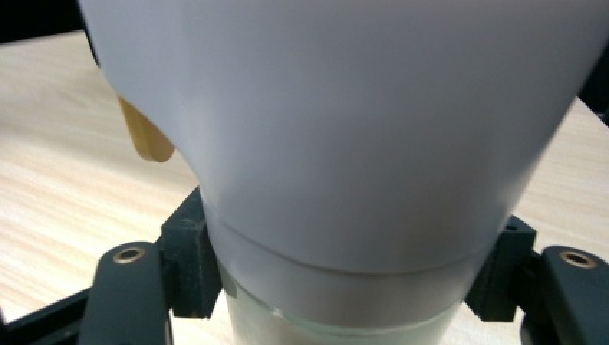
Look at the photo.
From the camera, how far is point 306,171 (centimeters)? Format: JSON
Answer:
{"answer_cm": 4.7}
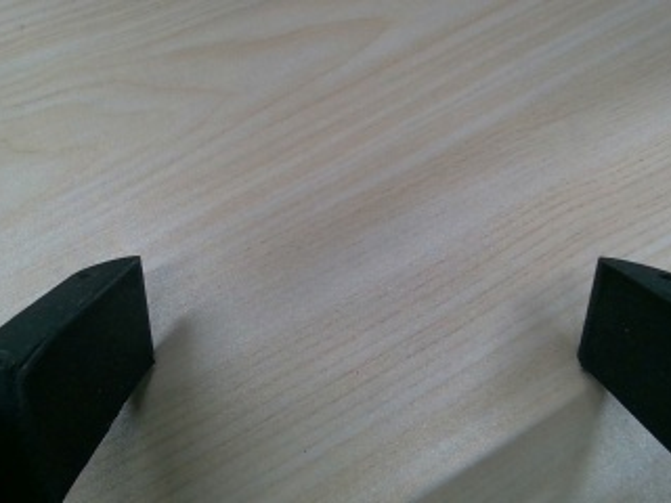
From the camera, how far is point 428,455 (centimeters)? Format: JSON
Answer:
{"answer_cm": 10.7}
